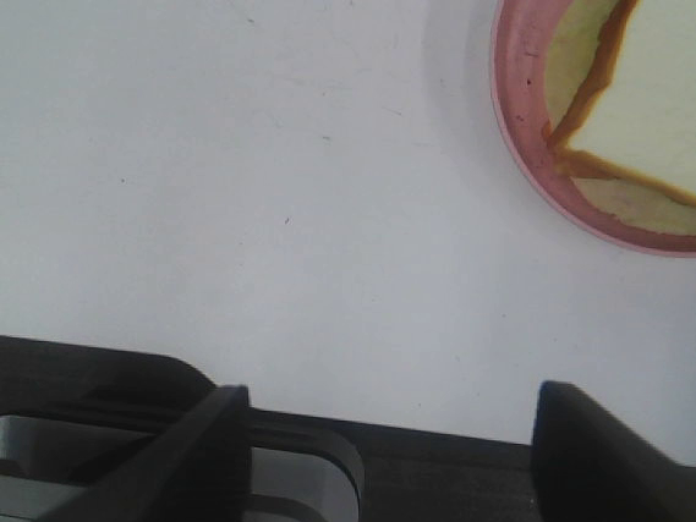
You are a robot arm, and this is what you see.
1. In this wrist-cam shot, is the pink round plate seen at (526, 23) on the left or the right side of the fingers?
right
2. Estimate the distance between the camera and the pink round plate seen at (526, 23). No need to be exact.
about 355 mm
